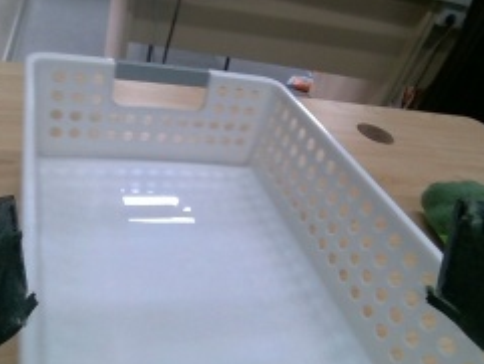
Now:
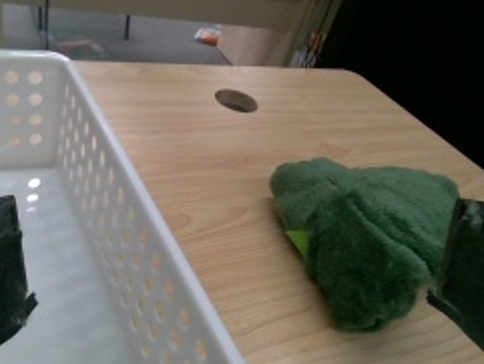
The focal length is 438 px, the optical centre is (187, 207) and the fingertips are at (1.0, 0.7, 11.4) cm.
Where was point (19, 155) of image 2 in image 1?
[225, 154]
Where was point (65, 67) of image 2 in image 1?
[279, 89]
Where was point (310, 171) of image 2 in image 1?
[464, 189]
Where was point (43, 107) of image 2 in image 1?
[253, 118]
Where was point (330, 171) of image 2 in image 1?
[483, 190]
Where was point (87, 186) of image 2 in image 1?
[294, 180]
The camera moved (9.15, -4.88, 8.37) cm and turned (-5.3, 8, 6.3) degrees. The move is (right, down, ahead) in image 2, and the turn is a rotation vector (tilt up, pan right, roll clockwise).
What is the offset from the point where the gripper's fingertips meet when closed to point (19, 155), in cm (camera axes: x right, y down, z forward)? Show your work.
Match in image 1: (225, 154)
Lens distortion: small
Corrected for the turn = (225, 154) rotated by (5.3, -8, -6.3) degrees = (156, 112)
Parallax in x = 156 - 19 = 137 px
Pixels from centre = 156 - 187 = -31 px
Depth = (focal length * move right - pixels from centre * move ahead) / parallax = (438 * 9.15 - (-31) * 8.37) / 137 = (4007.7 - (-259.47)) / 137 = 4267.17 / 137 = 31.1 cm
Right of the camera = (x - centre x) * depth / focal length = (19 - 187) * 31.1 / 438 = -11.9 cm
Down from the camera = (y - centre y) * depth / focal length = (155 - 207) * 31.1 / 438 = -3.7 cm
From the fingertips = (right, down, depth) - fingertips = (-11.9, -3.7, 31.1) - (1.0, 0.7, 11.4) = (-12.9, -4.4, 19.7) cm
Between the fingers? no
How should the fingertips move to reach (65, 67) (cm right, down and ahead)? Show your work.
Match in image 1: (279, 89)
Lens distortion: small
Corrected for the turn = (279, 89) rotated by (5.3, -8, -6.3) degrees = (203, 41)
Parallax in x = 203 - 65 = 138 px
Pixels from centre = 203 - 187 = 16 px
Depth = (focal length * move right - pixels from centre * move ahead) / parallax = (438 * 9.15 - 16 * 8.37) / 138 = (4007.7 - 133.92) / 138 = 3873.78 / 138 = 28.1 cm
Right of the camera = (x - centre x) * depth / focal length = (65 - 187) * 28.1 / 438 = -7.8 cm
Down from the camera = (y - centre y) * depth / focal length = (67 - 207) * 28.1 / 438 = -9.0 cm
From the fingertips = (right, down, depth) - fingertips = (-7.8, -9.0, 28.1) - (1.0, 0.7, 11.4) = (-8.8, -9.7, 16.7) cm
Between the fingers? no
